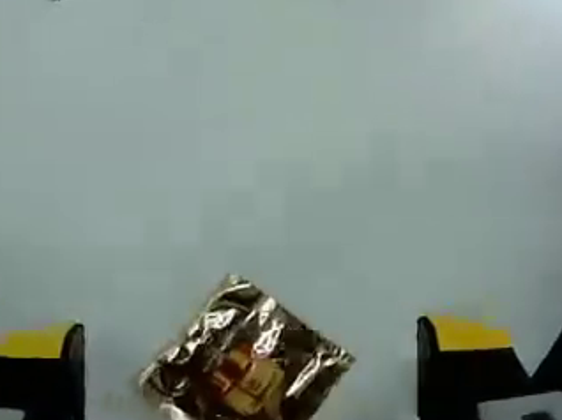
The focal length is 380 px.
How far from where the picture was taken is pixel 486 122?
0.191 metres

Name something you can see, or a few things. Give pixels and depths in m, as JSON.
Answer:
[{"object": "crinkly gold foil sachet", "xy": [246, 369], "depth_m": 0.130}, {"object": "white table", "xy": [246, 62], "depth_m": 0.183}]

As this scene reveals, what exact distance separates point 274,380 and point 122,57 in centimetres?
17.2

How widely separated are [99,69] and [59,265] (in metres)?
0.105

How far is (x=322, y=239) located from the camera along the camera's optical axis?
6.03 inches

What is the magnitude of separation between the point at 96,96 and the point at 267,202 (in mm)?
100

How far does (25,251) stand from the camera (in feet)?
0.428

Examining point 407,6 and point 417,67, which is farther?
point 407,6

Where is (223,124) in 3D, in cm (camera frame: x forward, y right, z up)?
(16.7, -2.6, 3.9)

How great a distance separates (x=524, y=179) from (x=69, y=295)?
0.761ft

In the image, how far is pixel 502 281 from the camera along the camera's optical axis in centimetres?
15.7

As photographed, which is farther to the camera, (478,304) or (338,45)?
(338,45)

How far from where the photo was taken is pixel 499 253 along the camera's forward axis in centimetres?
16.1

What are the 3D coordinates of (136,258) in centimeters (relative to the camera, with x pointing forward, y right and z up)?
(13.9, -5.6, -2.0)

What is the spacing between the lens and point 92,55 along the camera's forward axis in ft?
0.564

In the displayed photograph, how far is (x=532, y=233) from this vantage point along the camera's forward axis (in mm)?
168

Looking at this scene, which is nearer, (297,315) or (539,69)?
(297,315)

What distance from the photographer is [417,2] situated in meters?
0.227
